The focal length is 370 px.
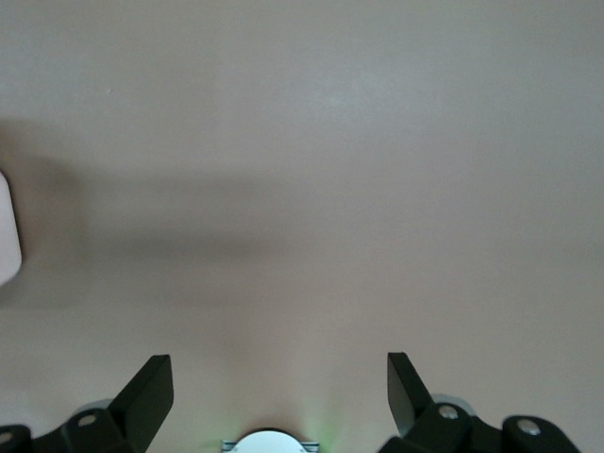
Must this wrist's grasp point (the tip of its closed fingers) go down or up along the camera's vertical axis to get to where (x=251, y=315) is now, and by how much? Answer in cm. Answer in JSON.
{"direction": "down", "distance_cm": 9.0}

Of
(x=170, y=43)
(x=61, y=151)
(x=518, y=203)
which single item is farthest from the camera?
(x=518, y=203)

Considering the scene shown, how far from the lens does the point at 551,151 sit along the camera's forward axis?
56.6cm

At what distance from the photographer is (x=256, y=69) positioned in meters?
0.521

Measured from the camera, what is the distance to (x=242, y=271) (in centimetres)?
60.2

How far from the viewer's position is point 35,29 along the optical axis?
49.9 cm

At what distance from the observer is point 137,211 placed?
1.871 feet

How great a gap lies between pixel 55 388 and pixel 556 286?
0.904 m

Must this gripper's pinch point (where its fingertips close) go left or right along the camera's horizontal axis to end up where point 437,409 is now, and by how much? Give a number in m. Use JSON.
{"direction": "right", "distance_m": 0.050}

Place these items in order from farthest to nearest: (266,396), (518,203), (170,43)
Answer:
1. (266,396)
2. (518,203)
3. (170,43)

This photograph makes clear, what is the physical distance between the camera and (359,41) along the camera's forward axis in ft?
1.693

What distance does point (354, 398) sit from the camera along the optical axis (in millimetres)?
676

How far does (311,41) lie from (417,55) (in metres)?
0.154

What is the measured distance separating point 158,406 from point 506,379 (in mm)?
724

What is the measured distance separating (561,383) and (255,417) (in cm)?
57.9

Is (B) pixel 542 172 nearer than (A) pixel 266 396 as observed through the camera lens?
Yes

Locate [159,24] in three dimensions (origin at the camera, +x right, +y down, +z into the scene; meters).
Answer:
(-0.201, -0.283, 0.502)

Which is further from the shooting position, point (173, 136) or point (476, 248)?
point (476, 248)

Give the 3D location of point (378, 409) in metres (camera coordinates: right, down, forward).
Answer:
(0.141, 0.341, 0.684)

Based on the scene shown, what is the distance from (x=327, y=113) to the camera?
1.775ft

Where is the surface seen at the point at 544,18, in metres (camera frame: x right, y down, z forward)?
(0.341, -0.299, 0.516)

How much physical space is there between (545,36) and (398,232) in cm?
35.2

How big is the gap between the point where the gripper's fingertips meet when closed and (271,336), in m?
0.491

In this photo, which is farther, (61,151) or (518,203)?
(518,203)

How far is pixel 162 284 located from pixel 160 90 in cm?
30.5

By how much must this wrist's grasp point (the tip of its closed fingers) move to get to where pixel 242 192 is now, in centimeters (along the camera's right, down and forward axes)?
(-8.6, -11.4, 40.4)

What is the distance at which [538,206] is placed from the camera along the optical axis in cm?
58.8
